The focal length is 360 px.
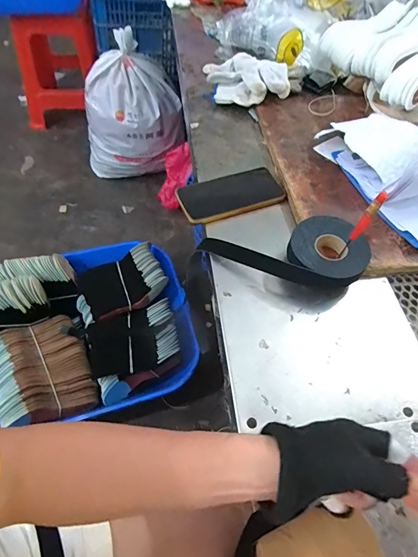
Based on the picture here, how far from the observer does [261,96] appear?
67.4cm

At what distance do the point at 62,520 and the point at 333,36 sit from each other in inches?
33.55

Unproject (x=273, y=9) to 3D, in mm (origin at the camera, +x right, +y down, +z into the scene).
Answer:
(139, -576, 771)

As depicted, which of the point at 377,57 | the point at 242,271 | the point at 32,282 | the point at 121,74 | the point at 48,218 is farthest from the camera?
the point at 48,218

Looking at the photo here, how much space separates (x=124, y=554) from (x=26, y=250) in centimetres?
120.1

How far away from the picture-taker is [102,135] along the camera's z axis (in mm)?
1457

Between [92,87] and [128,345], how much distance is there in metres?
0.979

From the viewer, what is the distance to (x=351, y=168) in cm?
58.2

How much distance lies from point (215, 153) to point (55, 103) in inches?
59.20

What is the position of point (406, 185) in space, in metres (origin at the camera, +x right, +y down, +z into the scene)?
(0.260, -0.122, 0.475)

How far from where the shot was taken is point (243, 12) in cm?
79.7

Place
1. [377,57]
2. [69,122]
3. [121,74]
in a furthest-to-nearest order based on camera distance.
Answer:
[69,122] > [121,74] > [377,57]

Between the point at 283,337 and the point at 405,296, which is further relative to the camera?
the point at 405,296

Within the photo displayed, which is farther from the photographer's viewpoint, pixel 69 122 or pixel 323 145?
pixel 69 122

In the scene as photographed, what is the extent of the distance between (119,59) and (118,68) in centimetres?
3.1

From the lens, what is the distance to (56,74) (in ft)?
6.458

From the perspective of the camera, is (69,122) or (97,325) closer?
(97,325)

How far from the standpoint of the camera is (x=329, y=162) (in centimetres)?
60.2

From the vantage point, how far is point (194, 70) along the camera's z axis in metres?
0.787

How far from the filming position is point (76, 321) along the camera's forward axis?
44.03 inches

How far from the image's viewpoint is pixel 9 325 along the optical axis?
1014mm

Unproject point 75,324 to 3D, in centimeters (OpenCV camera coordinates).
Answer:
(-41.2, 14.2, 111.5)

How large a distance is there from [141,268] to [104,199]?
27.60 inches
